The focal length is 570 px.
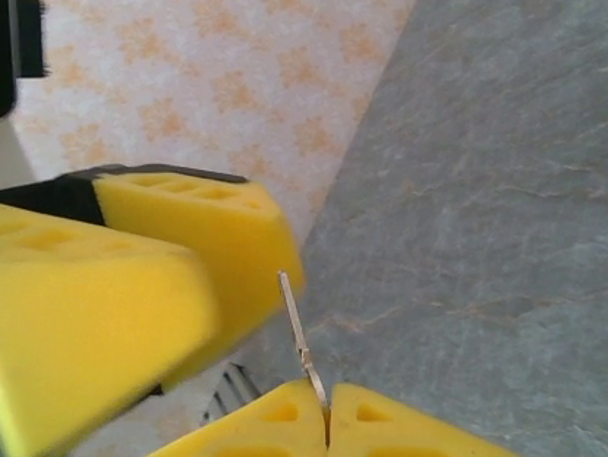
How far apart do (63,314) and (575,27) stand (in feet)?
1.554

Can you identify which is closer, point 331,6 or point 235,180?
point 235,180

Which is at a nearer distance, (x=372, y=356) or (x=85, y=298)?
(x=85, y=298)

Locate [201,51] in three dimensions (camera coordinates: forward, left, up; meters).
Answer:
(0.700, 0.126, 0.218)

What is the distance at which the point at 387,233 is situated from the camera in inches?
22.46

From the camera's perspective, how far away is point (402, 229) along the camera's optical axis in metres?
0.550

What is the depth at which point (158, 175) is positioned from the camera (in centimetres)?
15.5

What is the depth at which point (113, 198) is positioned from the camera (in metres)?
0.145

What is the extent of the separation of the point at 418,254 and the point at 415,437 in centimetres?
44.7

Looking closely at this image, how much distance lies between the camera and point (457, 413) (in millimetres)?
399

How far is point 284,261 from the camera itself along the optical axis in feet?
0.391

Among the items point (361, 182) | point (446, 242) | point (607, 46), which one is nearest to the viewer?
point (607, 46)

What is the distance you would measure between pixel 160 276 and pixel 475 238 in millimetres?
396

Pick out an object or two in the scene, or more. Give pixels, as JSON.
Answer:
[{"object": "key", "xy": [299, 342]}]

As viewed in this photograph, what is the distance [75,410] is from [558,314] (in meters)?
0.334

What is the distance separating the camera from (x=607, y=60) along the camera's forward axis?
1.316ft

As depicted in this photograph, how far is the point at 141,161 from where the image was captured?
0.697 metres

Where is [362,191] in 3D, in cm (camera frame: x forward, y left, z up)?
(65.0, -6.7, 4.3)
